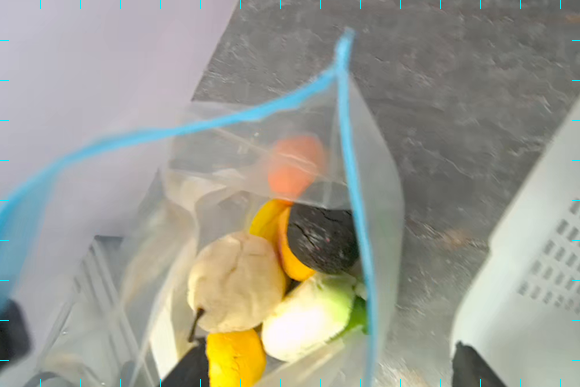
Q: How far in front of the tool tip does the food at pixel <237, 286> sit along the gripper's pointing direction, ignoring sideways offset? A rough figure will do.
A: 145 mm
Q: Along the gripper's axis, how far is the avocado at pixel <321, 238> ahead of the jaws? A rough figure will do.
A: 147 mm
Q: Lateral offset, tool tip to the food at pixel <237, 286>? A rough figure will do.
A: 63 mm to the left
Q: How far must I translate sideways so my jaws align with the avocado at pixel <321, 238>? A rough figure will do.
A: 3 mm to the left
